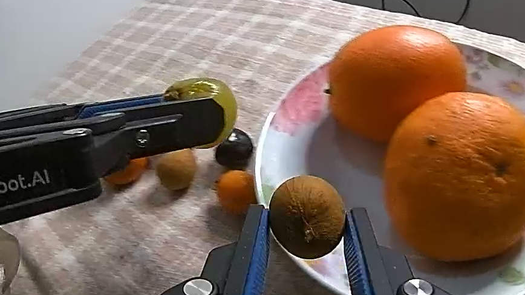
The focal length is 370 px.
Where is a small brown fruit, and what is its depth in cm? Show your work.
Pixel: (305, 204)
Endpoints: (306, 175), (306, 259)
Size in pixels = 259 - 175 = 84 px
True size: about 2.7 cm
Distance = focal length * true size / size in pixels = 370 * 2.7 / 84 = 11.9 cm
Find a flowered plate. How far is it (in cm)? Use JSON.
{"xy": [301, 138], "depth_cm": 20.9}
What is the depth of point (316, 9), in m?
0.355
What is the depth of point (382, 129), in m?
0.183
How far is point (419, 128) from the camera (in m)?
0.145
